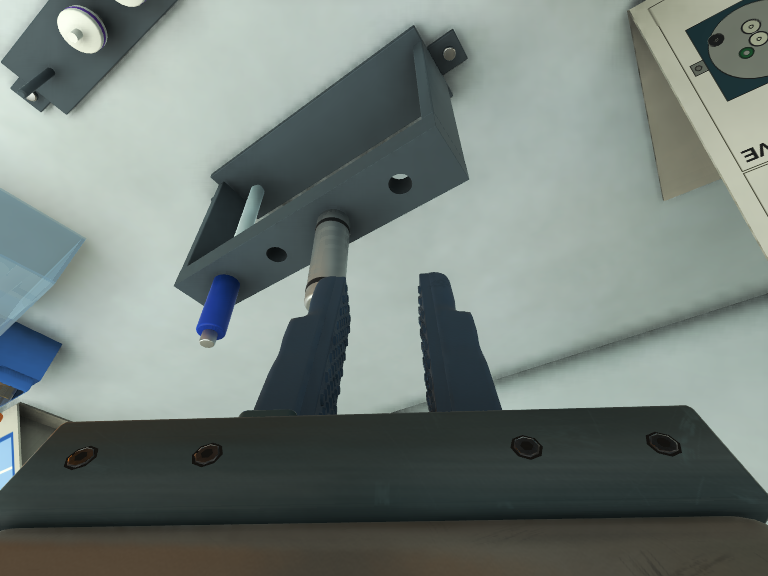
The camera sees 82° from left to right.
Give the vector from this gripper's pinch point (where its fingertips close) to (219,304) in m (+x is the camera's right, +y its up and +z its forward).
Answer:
(-0.110, -0.007, 0.130)

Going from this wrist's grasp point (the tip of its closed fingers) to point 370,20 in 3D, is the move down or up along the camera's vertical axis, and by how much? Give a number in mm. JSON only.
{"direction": "up", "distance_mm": 196}

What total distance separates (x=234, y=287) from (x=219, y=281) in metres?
0.011

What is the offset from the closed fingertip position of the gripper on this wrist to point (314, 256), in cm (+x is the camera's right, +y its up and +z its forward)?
(-3.9, 2.1, 8.2)

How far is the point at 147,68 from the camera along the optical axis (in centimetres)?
33.9

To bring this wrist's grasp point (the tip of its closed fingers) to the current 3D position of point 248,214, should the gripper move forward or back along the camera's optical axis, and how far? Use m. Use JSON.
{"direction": "forward", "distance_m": 0.201}

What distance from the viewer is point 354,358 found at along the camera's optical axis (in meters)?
0.633

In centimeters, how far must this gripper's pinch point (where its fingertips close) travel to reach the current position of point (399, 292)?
36.5

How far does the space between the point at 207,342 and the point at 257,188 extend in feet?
0.540

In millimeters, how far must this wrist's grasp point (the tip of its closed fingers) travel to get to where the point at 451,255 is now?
331

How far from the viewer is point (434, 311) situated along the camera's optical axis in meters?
0.133

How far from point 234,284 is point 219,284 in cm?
1.0

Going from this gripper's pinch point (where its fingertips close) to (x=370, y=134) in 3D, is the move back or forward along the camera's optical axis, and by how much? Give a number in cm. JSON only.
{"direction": "forward", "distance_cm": 20.8}

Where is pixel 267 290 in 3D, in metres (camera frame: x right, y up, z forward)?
(-0.140, -0.003, 0.526)

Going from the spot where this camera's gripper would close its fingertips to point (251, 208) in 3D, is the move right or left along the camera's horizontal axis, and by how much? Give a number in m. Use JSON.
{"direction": "left", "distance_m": 0.112}

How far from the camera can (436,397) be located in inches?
3.89

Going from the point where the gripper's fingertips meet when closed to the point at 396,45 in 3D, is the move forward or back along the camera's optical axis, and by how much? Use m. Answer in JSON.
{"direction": "forward", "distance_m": 0.157}

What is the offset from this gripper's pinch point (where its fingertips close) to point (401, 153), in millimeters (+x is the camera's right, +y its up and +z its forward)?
(10, 78, 79)

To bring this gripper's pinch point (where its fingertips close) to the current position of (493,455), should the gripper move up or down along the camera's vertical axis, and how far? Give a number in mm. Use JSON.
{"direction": "down", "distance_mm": 22}

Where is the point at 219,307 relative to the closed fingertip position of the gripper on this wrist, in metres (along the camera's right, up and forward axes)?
(-0.110, -0.009, 0.129)
